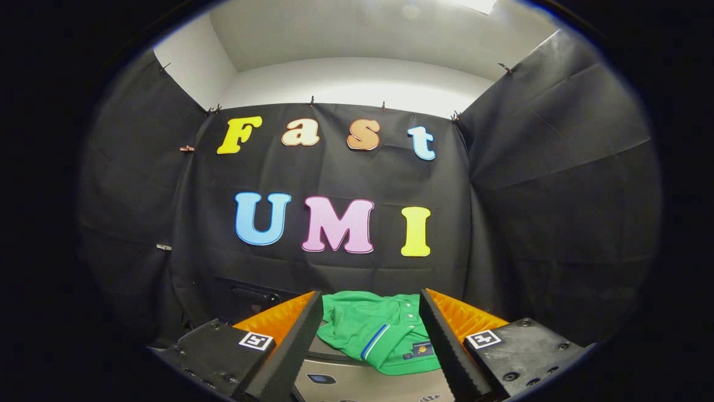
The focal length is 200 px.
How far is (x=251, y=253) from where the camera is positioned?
87.9cm

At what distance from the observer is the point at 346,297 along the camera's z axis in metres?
0.407

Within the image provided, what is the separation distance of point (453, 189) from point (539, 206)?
56.6 cm

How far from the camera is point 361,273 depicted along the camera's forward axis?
0.899m

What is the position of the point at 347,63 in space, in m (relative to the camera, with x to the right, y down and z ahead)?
(-0.143, -1.706, 1.688)

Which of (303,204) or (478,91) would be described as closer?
(303,204)

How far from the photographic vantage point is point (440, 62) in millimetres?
1708

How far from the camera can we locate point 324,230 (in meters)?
0.959

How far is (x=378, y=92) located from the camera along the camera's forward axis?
147.9 cm

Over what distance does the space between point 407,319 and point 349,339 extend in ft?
0.386

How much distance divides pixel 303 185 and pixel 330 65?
1692 millimetres

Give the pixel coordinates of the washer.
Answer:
(368, 390)

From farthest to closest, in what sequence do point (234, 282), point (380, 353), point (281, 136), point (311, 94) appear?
point (311, 94) > point (281, 136) > point (234, 282) > point (380, 353)

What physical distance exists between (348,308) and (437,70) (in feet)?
8.595

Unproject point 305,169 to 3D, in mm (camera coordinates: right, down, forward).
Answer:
(-286, -195, 1070)

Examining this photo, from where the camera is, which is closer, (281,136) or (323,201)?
(323,201)

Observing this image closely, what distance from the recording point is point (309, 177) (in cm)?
105.5

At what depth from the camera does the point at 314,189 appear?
103.1 cm
